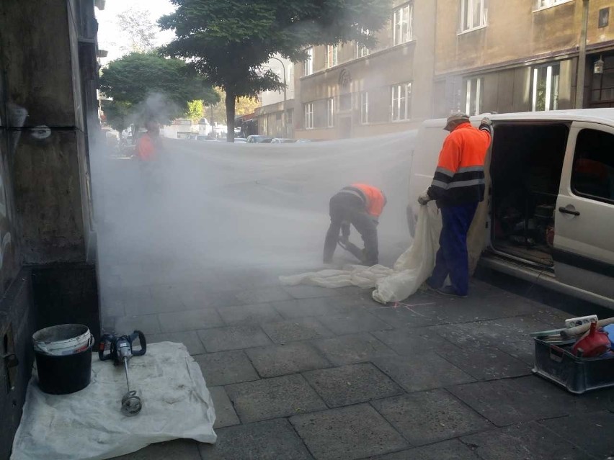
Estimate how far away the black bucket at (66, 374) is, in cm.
319.9
